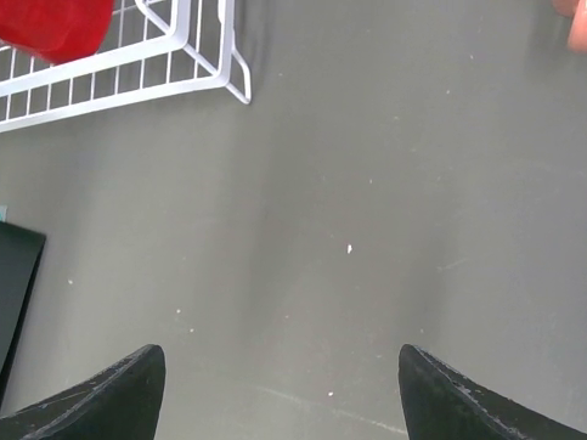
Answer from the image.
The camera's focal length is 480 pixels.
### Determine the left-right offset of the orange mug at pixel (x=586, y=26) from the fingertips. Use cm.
It's 15.2 centimetres right.

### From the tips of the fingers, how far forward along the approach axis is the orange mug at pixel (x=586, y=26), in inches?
6.8 inches more.

